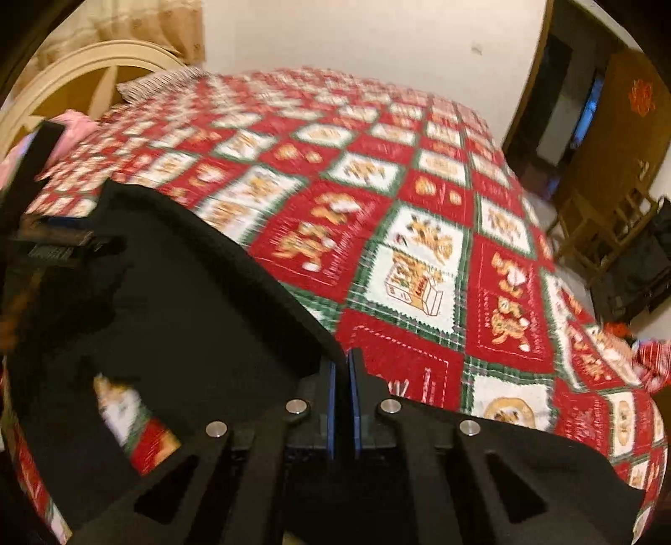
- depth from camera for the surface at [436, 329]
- 0.180 m
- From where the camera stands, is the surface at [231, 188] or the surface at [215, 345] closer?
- the surface at [215, 345]
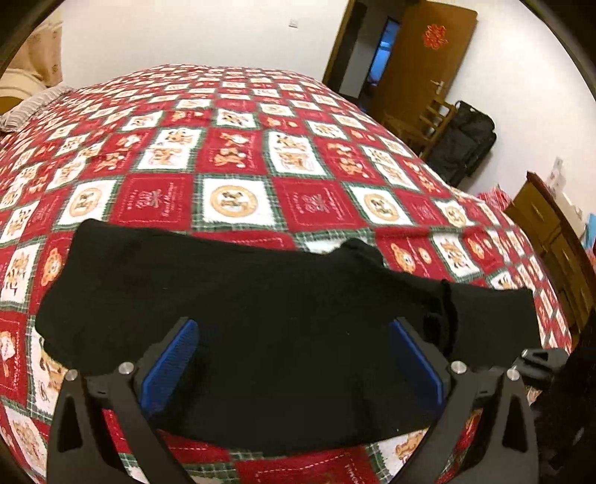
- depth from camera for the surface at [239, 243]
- 0.189 m
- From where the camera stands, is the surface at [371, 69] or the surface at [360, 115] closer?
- the surface at [360, 115]
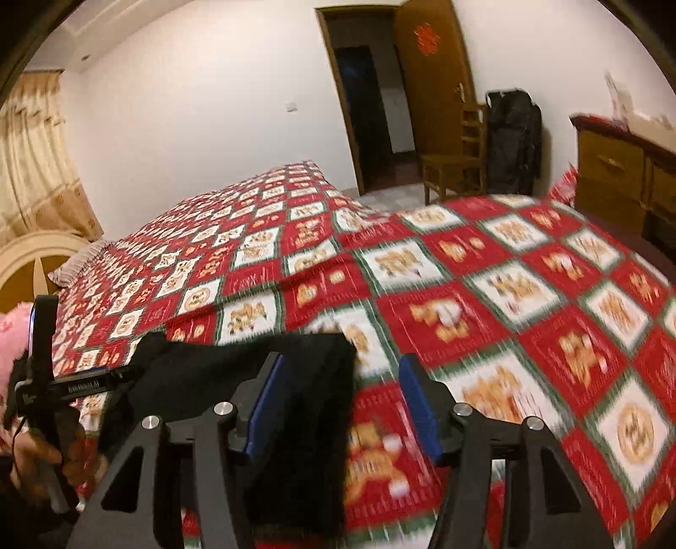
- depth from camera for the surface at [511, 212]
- 0.346 m
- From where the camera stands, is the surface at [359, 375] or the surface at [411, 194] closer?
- the surface at [359, 375]
